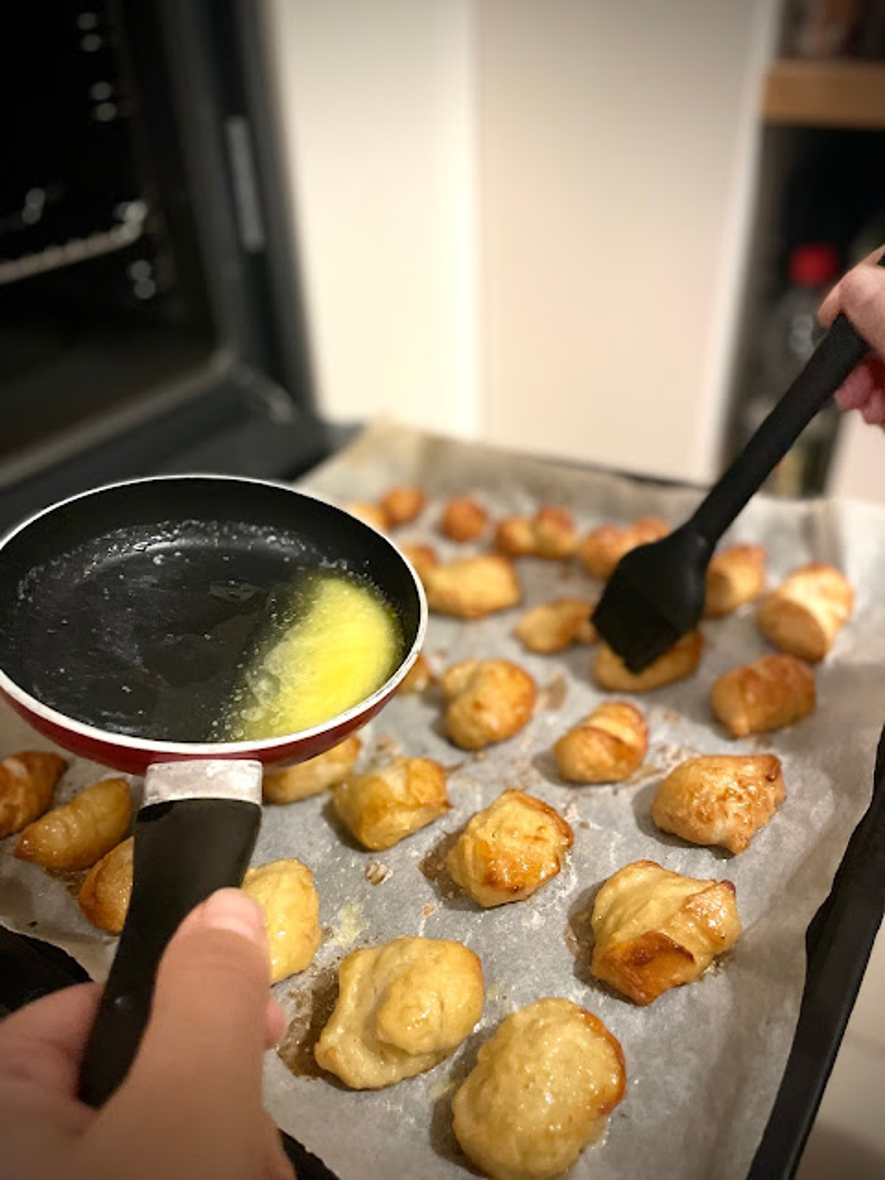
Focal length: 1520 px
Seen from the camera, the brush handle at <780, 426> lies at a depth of 53.4 cm.
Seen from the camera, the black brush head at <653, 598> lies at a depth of 57.4 cm.
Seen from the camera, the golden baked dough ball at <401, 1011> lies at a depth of 45.1 cm.
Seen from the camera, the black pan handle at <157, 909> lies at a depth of 40.5 cm.
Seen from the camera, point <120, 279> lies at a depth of 74.5 cm.
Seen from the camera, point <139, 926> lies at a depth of 40.3 cm.
